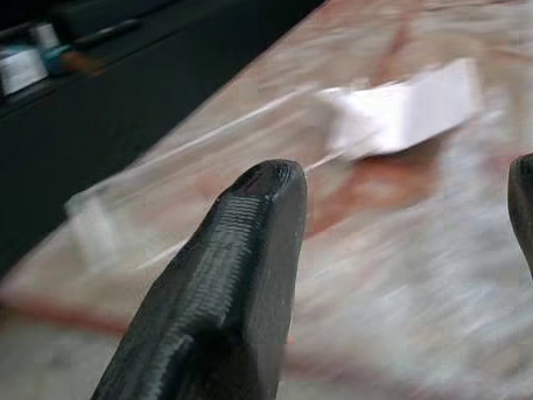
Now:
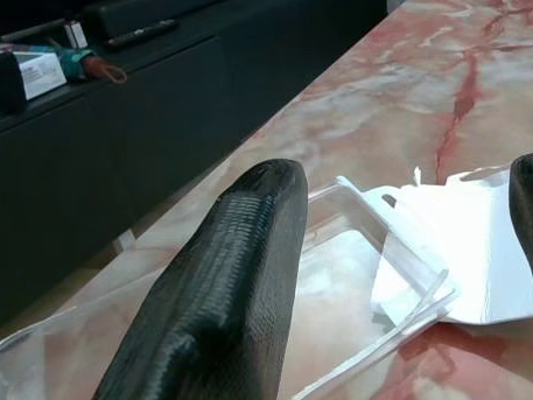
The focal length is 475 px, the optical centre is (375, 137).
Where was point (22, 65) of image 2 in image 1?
[0, 63]
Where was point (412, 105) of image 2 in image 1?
[355, 51]
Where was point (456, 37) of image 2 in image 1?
[392, 5]
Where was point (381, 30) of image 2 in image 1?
[331, 4]
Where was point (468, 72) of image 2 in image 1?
[400, 27]
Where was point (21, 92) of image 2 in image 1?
[1, 88]
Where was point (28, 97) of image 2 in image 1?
[9, 92]
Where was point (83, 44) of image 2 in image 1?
[52, 44]
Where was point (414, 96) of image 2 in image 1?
[357, 45]
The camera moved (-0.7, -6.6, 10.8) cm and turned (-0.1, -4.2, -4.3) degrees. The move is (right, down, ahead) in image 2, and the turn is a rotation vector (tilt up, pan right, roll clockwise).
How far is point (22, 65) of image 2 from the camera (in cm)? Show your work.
Match in image 1: (0, 63)
Lens distortion: small
Corrected for the turn = (0, 63) rotated by (0.1, 4.2, 4.3) degrees = (60, 41)
Shift in x = 60 - 22 = 38 px
Pixels from centre = 60 - 375 = -315 px
Depth = (focal length * move right - pixels from centre * move ahead) / shift = (475 * (-0.7) - (-315) * 10.8) / 38 = (-332.5 - (-3402)) / 38 = 3069.5 / 38 = 80.8 cm
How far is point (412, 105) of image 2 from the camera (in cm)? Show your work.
Match in image 1: (355, 51)
Lens distortion: small
Corrected for the turn = (355, 51) rotated by (0.1, 4.2, 4.3) degrees = (396, 50)
Shift in y = 50 - 105 = -55 px
Pixels from centre = 50 - 137 = -87 px
Depth = (focal length * move down - pixels from centre * move ahead) / shift = (475 * (-6.6) - (-87) * 10.8) / (-55) = (-3135 - (-939.6)) / (-55) = -2195.4 / (-55) = 39.9 cm
